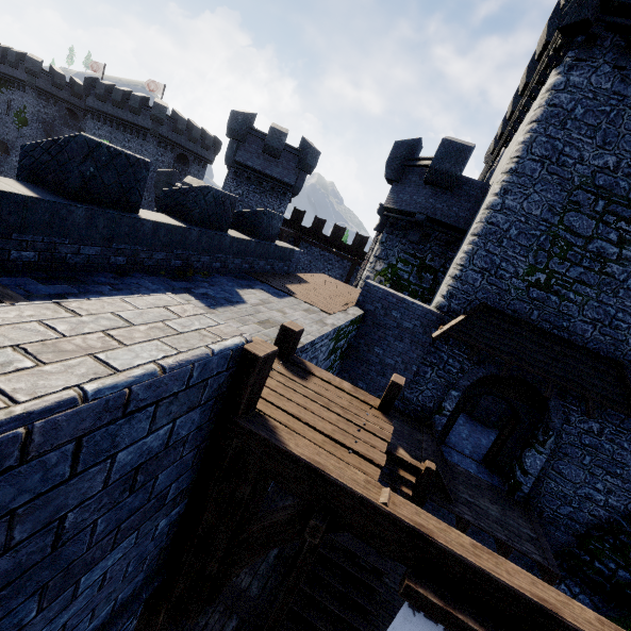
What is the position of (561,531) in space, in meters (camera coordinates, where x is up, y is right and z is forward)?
(-7.27, 8.26, 11.38)

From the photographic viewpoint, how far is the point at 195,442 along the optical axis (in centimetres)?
268

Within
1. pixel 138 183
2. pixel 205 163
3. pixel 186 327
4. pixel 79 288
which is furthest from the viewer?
pixel 205 163

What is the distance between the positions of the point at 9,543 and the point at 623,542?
15.6m

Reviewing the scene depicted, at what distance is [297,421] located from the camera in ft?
11.7

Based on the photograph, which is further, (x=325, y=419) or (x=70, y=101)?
(x=70, y=101)

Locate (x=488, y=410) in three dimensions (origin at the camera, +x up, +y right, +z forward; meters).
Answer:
(-4.73, 8.65, 16.99)

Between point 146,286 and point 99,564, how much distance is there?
4766 millimetres

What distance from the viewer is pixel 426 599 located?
223 cm

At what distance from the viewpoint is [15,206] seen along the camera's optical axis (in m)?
4.36

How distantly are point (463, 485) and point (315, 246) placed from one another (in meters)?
21.3

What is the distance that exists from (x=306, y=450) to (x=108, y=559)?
1.52 meters

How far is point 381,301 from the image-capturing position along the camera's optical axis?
1244 centimetres

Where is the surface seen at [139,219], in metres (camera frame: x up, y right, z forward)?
(1.73, -3.18, 6.17)

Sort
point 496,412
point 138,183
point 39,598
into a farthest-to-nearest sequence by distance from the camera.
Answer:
point 496,412 → point 138,183 → point 39,598

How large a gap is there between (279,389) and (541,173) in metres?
11.1

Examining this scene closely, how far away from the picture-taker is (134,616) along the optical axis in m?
4.54

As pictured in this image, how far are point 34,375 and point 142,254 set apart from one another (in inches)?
225

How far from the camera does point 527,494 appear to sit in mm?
11686

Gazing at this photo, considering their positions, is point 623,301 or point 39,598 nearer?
point 39,598

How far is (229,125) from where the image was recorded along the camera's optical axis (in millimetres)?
24919

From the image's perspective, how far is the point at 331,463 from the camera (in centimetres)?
273

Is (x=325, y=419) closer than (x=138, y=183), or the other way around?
(x=325, y=419)
